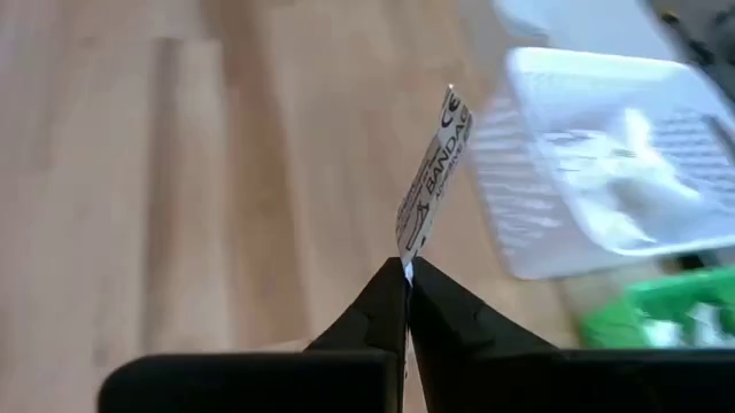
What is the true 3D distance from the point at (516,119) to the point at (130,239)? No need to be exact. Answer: 24 centimeters
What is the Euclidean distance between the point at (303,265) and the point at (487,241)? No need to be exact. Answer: 13 centimeters
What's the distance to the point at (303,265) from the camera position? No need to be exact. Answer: 23 centimeters
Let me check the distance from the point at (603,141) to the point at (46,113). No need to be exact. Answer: 37 centimeters
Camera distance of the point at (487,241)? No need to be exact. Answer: 27 centimeters
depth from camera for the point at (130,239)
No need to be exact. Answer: 21 centimeters
